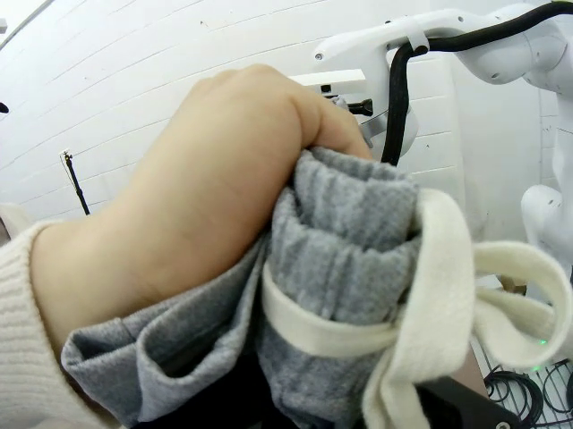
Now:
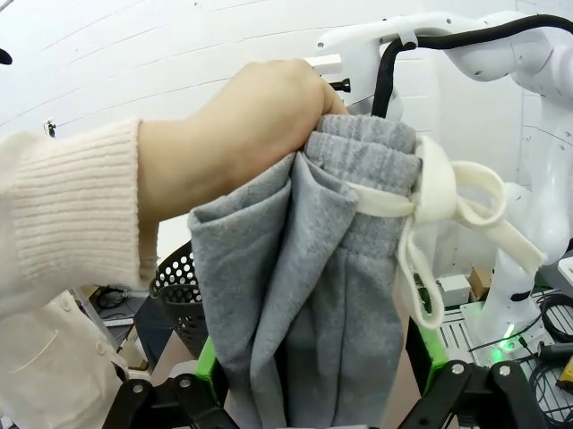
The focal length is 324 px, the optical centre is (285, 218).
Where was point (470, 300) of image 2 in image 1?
hidden
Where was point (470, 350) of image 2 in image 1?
hidden
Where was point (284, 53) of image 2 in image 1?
[295, 65]
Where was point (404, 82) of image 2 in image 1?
[417, 85]
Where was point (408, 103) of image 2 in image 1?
[424, 104]
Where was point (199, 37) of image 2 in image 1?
[207, 57]
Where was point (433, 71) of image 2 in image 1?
[447, 69]
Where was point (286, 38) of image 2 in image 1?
[295, 50]
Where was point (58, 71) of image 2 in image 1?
[68, 101]
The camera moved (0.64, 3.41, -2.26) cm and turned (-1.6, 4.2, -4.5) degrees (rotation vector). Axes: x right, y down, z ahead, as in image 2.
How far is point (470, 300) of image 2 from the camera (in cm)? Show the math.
Same point in image 1: hidden, so can't triangulate
Depth ≈ 148.9 cm
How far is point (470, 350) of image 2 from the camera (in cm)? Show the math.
Same point in image 1: hidden, so can't triangulate
Depth ≈ 66.0 cm
